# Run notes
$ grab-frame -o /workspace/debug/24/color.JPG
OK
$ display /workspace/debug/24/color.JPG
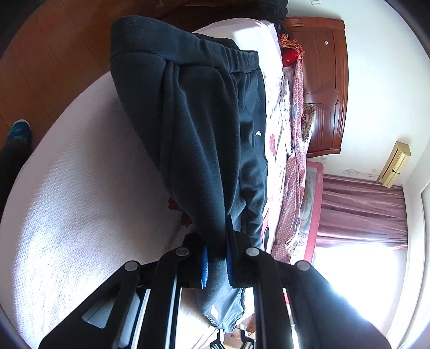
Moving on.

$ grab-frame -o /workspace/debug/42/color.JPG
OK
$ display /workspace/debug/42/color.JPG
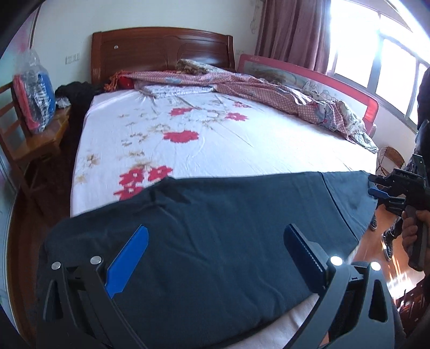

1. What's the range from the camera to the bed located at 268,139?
0.542 m
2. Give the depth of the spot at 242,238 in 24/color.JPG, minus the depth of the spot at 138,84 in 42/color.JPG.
-0.929 m
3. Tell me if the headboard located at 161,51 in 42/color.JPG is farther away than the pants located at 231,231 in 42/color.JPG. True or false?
true
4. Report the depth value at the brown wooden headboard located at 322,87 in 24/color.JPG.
1.240 m
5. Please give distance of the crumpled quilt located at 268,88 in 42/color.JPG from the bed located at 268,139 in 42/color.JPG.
0.669 m
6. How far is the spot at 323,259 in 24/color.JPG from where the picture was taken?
1.838 m
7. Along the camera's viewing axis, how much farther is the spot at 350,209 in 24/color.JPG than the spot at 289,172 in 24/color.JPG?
0.870 m
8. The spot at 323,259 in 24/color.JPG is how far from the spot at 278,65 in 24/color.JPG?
2.473 m
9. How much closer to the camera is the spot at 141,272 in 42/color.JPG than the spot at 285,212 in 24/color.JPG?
0.829 m
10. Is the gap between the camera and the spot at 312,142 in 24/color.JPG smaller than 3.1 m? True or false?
true
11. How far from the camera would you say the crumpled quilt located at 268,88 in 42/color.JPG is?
0.963 m
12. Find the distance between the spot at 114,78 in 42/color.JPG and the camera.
0.932 m
